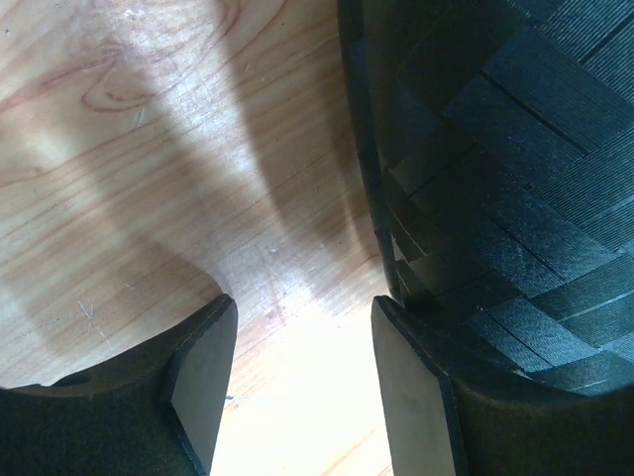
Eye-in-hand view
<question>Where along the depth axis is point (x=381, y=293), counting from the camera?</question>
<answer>0.202 metres.</answer>
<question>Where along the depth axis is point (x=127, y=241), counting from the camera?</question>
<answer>0.120 metres.</answer>
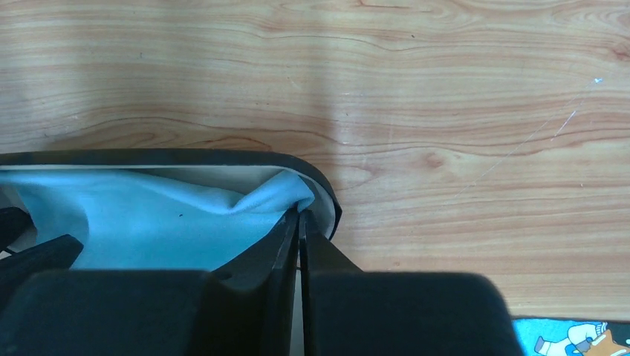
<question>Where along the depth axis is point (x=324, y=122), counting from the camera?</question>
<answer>0.151 metres.</answer>
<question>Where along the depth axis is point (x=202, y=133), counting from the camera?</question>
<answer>0.151 metres.</answer>
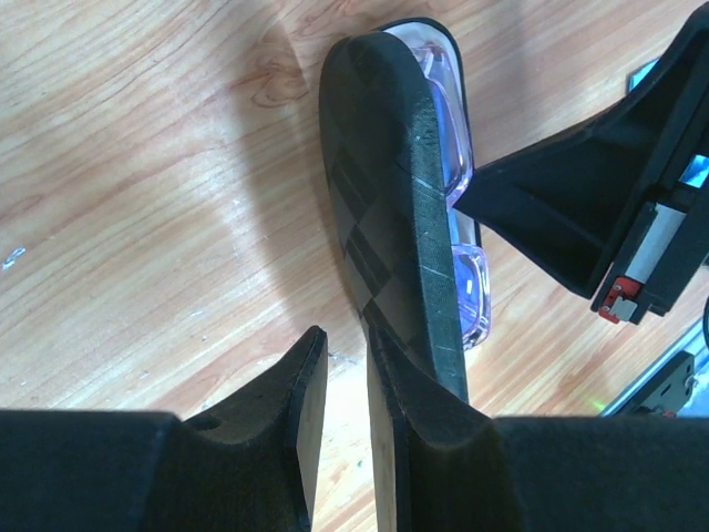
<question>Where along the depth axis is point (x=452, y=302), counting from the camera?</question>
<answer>0.145 metres.</answer>
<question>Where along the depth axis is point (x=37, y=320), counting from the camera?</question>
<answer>0.164 metres.</answer>
